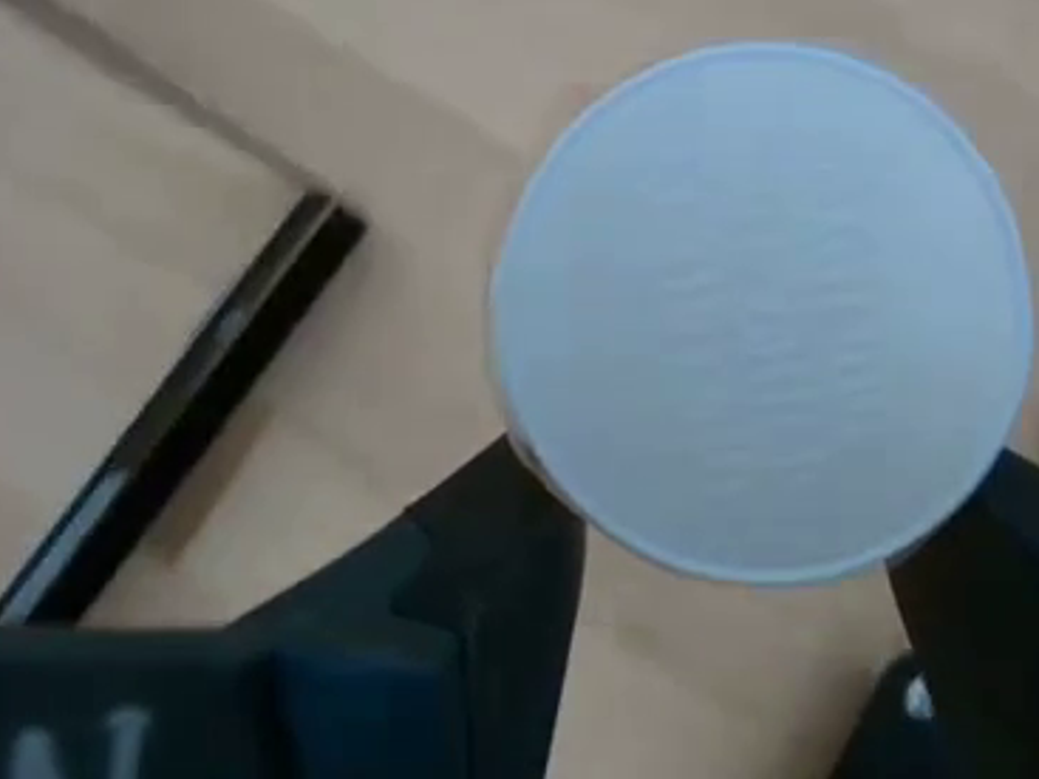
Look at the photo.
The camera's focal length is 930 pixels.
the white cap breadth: 0.044 metres
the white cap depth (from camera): 0.075 metres
